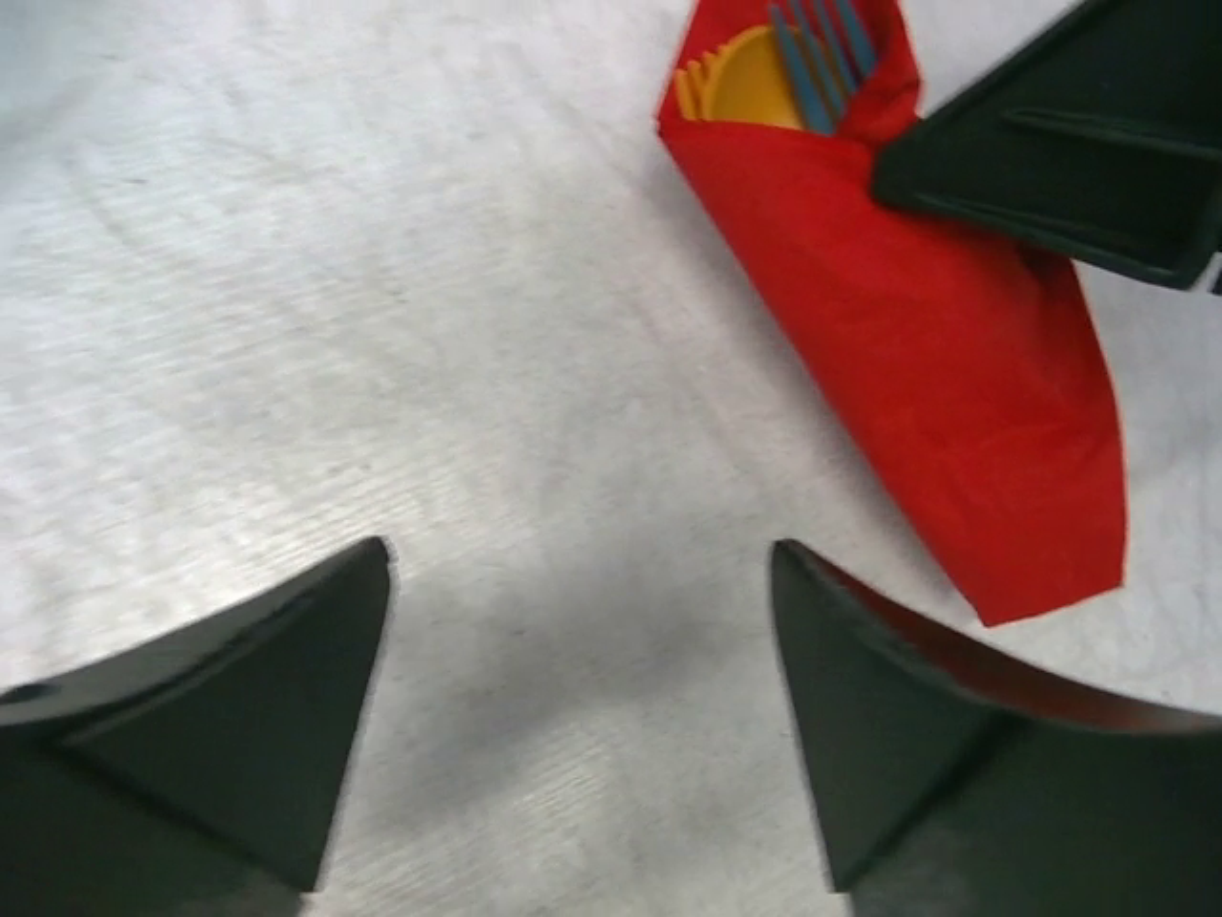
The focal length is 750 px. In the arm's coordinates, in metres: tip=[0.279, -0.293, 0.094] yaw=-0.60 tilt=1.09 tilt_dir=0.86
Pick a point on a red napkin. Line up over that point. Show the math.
Red napkin: pixel (944, 335)
Spot straight below the gripper: (538, 573)
Error right in the picture: about 0.099 m
Error up in the picture: about 0.062 m
Picture right, in the arm's axes = (cos(yaw), sin(yaw)) = (cos(-0.60), sin(-0.60)) = (0.825, -0.565)
Picture up, in the arm's axes = (-sin(yaw), cos(yaw)) = (0.565, 0.825)
Move = error right * picture right + error up * picture up = 0.099 * (0.825, -0.565) + 0.062 * (0.565, 0.825) = (0.117, -0.005) m
Goal = tip + move = (0.279, -0.293) + (0.117, -0.005) = (0.396, -0.298) m
Distance to move = sqrt(0.117^2 + (-0.005)^2) = 0.117 m
Lined up before moving (within 0.02 m)? 0.117 >= 0.02, so no
